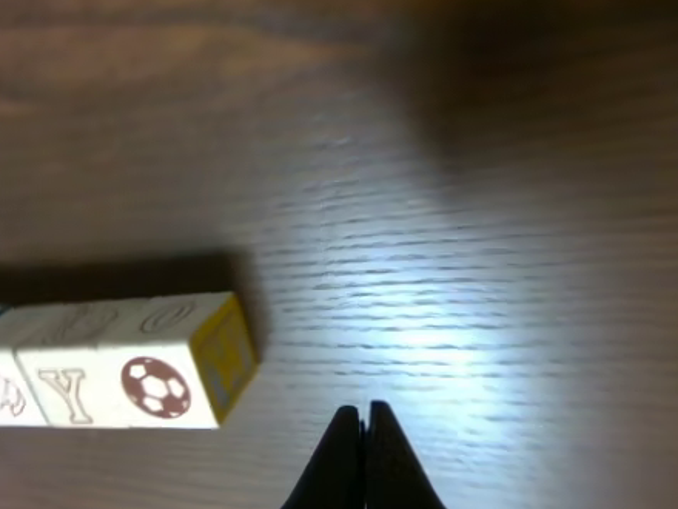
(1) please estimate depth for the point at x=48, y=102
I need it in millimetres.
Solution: 147 millimetres
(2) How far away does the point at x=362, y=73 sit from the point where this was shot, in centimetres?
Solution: 12.1 centimetres
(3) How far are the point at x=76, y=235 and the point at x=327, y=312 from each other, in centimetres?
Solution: 8.5 centimetres
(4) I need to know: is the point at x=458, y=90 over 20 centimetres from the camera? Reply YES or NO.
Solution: NO
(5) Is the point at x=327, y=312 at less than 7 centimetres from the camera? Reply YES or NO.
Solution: NO
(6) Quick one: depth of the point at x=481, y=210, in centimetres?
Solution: 12.7 centimetres
